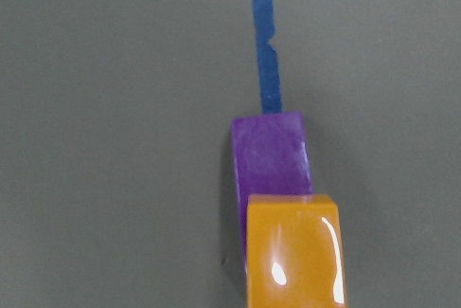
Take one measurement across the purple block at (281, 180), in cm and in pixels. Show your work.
Real size ≈ 3.2 cm
Opposite edges: (237, 185), (309, 177)
Size in the image = √((309 − 237)² + (185 − 177)²) = 72 px
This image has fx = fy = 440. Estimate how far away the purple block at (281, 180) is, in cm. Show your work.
Distance = focal length × real size / size in the image = 440 × 3.2 / 72 = 19.6 cm
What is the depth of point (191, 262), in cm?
20.6
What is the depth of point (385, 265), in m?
0.21
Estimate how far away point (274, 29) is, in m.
0.21
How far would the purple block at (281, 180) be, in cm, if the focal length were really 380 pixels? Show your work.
Distance = focal length × real size / size in the image = 380 × 3.2 / 72 = 16.9 cm
